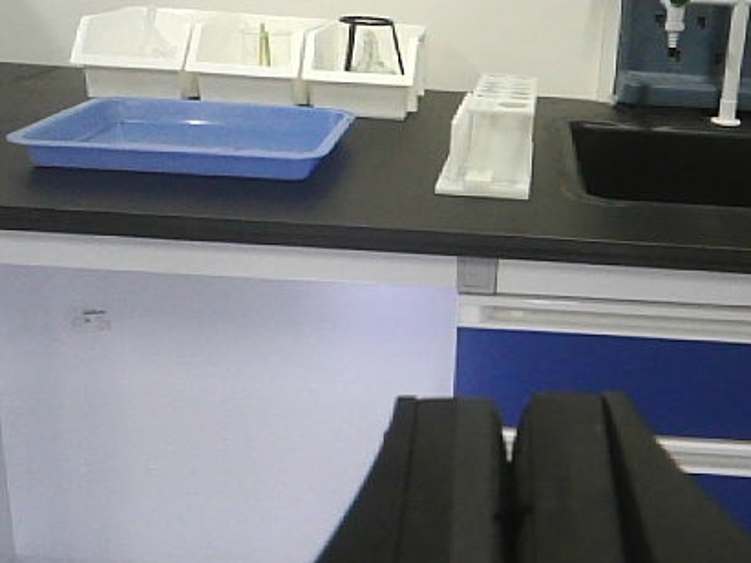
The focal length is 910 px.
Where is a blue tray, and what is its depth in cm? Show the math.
Pixel: (66, 143)
Opposite edges: (25, 128), (333, 145)
Span in the image = sqrt((333 - 25)^2 + (145 - 128)^2) = 308 px
Actual span: about 32.6 cm
Distance = focal length * actual span / span in the image = 910 * 32.6 / 308 = 96.3 cm
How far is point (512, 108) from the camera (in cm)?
91.6
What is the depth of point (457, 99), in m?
1.449
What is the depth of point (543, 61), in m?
1.518
